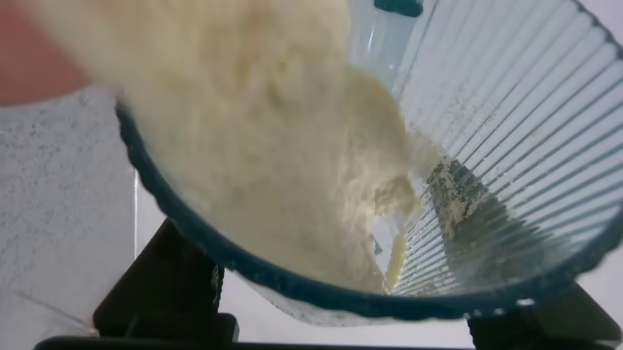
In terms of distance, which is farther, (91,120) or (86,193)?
(86,193)

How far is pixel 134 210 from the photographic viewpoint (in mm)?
581

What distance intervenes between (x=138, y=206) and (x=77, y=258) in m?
0.15

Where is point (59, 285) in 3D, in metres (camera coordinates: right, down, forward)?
(-0.340, 0.146, 0.427)

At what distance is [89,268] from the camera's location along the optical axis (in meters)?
0.52

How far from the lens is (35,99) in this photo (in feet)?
0.60

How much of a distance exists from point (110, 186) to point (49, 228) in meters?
0.09

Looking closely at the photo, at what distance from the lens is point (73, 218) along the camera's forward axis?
0.34m

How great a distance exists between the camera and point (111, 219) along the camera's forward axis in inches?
18.65

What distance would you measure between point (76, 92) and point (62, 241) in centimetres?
21.8

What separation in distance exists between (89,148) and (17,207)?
71 mm

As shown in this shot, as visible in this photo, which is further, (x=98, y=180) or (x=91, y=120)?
(x=98, y=180)

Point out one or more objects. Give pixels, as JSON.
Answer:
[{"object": "cup", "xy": [506, 146]}]

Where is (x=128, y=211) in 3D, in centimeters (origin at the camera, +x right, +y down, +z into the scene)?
(-31.4, 5.8, 54.7)

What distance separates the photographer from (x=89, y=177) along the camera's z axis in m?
0.32

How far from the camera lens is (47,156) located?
0.23 metres

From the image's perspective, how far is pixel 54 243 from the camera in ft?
1.09

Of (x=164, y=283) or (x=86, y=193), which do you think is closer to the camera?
(x=164, y=283)
